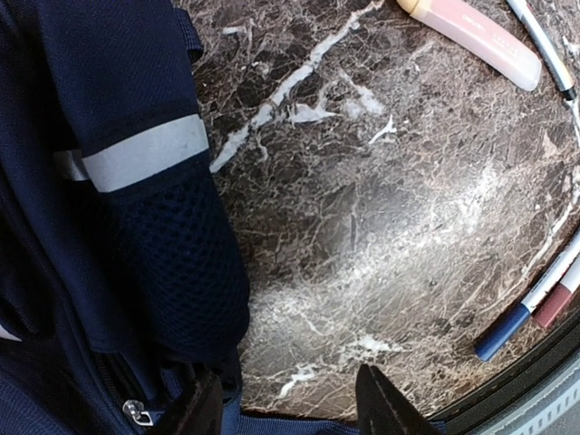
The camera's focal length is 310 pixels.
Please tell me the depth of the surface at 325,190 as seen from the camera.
About 14.1 cm
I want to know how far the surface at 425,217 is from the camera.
About 14.2 cm
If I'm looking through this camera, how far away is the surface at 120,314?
About 9.4 cm
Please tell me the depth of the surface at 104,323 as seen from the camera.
About 9.0 cm
